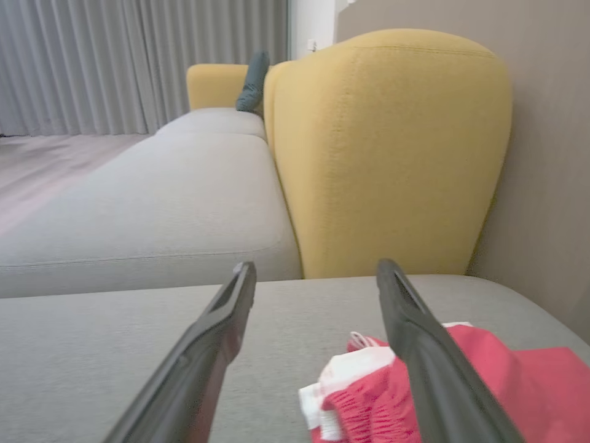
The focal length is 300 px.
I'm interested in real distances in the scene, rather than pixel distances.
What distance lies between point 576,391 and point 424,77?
1.230 feet

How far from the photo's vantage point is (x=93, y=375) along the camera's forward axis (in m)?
0.247

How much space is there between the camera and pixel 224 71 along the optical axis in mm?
2502

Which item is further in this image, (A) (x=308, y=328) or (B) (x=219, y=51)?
(B) (x=219, y=51)

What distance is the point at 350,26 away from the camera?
1320 millimetres

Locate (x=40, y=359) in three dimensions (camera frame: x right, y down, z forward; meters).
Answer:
(-0.226, 0.122, 0.263)

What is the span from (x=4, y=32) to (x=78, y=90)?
2.469ft

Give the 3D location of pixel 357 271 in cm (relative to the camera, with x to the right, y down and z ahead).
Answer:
(10.6, 8.6, 50.6)

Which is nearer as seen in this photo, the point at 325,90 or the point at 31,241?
the point at 325,90

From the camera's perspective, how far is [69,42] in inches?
121.14

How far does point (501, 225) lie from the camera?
0.493 metres

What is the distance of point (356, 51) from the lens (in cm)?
42.1

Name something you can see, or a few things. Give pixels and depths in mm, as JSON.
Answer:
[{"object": "yellow backrest", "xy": [385, 154], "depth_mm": 426}]

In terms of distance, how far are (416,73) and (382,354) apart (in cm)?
35.5

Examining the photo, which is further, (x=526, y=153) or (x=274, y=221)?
(x=274, y=221)

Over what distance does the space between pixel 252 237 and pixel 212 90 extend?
92.06 inches

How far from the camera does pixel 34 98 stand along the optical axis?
3.223m

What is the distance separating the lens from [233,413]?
0.707 feet
